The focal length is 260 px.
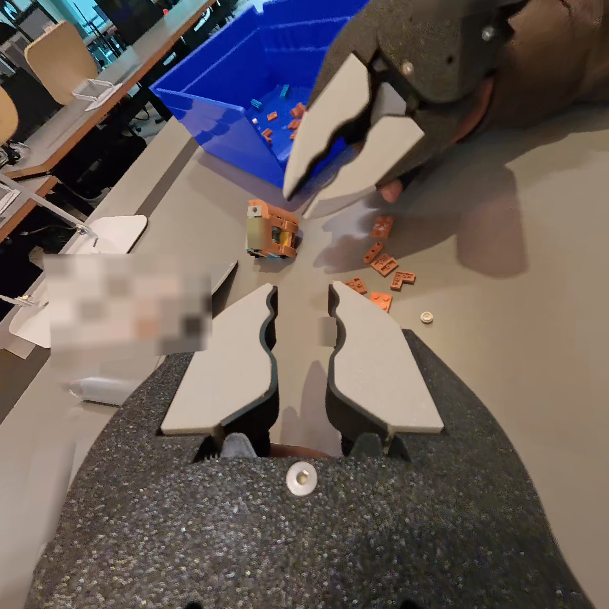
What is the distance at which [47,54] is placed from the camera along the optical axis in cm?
124.2

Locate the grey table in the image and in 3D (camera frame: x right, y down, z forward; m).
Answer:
(494, 362), at (0.119, 0.036, 0.160)

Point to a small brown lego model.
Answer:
[271, 232]

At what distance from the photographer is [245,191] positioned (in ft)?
1.146

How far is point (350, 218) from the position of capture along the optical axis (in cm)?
25.9

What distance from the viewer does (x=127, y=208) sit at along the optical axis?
45.4 centimetres

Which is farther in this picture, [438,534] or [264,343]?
[264,343]

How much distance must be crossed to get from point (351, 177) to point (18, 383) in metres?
0.450

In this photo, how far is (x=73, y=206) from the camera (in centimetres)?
161.3

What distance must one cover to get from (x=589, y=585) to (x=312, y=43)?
560mm

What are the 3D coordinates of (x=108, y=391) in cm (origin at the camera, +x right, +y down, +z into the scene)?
(-16.4, 7.3, 21.4)

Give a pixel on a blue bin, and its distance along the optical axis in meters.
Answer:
(247, 99), 0.455 meters

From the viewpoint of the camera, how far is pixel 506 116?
0.210 metres

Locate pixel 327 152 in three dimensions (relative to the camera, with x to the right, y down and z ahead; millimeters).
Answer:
(16, -106, 179)

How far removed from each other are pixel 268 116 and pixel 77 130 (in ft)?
4.925

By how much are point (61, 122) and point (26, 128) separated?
388 millimetres

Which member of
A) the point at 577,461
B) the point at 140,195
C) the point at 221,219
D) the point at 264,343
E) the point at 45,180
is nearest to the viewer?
the point at 264,343

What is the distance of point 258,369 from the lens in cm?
7.8

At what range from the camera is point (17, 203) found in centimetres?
119.6

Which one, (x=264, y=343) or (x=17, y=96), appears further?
(x=17, y=96)
